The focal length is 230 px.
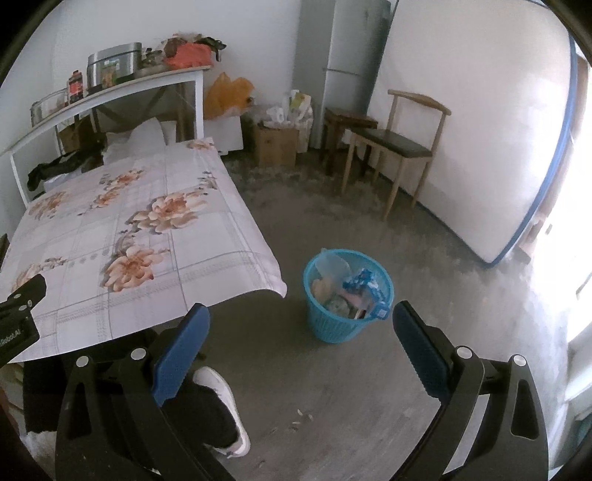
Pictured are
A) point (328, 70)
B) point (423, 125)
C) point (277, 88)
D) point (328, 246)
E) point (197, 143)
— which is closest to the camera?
point (197, 143)

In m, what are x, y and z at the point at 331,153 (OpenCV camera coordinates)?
(0.197, -0.601, 1.438)

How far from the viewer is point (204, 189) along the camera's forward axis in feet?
1.234

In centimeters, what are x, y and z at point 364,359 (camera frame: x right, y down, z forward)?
(19.5, 36.4, 63.3)

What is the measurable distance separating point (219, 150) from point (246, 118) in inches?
13.03

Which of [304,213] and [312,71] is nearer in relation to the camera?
[304,213]

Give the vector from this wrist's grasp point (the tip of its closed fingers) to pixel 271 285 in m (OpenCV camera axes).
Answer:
(-0.037, 0.013, 0.133)

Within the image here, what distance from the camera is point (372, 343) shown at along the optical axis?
67.7 cm

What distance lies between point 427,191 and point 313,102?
1156 mm

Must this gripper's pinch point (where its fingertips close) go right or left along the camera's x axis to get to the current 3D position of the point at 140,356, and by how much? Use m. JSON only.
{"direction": "left", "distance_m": 0.060}

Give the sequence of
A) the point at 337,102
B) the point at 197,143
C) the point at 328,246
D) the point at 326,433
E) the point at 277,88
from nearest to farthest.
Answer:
the point at 326,433, the point at 197,143, the point at 328,246, the point at 337,102, the point at 277,88

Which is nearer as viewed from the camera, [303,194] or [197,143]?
[197,143]

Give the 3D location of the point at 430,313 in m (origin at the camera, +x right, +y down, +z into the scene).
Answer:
(0.511, 0.281, 0.774)

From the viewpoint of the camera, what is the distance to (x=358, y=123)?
50.70 inches

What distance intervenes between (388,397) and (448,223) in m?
1.110

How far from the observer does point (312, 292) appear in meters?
0.622

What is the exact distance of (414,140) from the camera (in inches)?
48.86

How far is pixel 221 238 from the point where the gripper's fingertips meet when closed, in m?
0.199

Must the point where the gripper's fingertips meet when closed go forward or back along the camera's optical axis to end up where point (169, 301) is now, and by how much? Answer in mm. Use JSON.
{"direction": "forward", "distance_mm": 79}

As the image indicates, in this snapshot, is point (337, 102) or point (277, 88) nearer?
point (337, 102)

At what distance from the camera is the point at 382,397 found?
1.761ft

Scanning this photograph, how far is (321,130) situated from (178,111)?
110.6 centimetres

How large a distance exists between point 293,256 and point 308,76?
5.311ft

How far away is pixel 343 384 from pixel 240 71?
229.2cm

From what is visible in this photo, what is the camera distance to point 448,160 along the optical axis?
109.6 cm

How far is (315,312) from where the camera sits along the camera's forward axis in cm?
56.8

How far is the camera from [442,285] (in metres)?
0.893
